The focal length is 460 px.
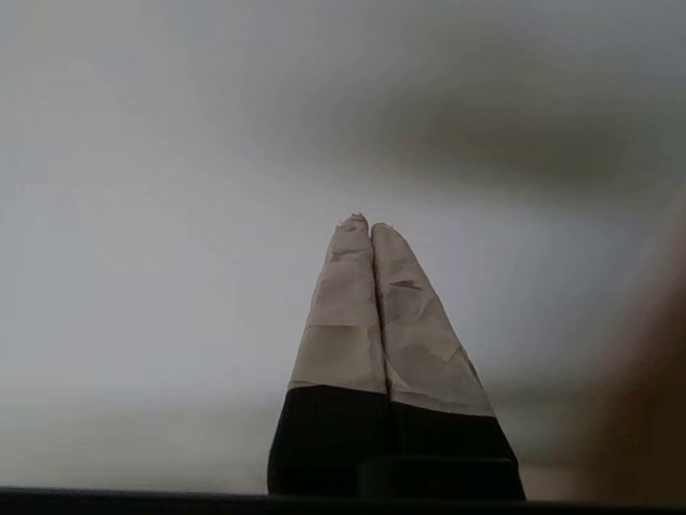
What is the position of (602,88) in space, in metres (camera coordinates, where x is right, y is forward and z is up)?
(0.285, 0.510, 0.186)

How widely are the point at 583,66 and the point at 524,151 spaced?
102mm

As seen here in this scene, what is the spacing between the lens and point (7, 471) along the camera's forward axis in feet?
1.779

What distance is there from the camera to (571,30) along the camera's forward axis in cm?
47.1

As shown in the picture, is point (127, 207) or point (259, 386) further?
point (259, 386)

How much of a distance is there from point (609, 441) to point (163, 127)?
0.812 metres

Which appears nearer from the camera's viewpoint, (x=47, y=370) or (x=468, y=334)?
(x=47, y=370)

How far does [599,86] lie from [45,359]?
0.677m

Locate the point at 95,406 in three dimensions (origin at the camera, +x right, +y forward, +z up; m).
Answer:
(-0.295, 0.528, -0.177)

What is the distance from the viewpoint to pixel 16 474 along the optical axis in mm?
546

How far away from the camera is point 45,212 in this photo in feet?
1.404

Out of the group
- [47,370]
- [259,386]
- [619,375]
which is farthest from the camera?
[619,375]

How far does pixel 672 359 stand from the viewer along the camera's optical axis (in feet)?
2.236

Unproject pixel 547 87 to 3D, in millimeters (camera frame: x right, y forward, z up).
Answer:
(217, 492, 180)

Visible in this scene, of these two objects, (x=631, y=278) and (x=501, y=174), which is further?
(x=631, y=278)

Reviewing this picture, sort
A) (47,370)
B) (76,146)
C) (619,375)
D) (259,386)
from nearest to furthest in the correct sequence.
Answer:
(76,146) → (47,370) → (259,386) → (619,375)

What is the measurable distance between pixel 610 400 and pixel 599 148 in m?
0.445

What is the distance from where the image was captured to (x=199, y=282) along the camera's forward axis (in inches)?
19.31

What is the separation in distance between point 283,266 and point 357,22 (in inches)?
10.03

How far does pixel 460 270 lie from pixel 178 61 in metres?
0.391

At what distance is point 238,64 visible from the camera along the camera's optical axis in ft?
1.339

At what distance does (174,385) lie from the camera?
0.544 m

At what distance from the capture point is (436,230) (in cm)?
53.9
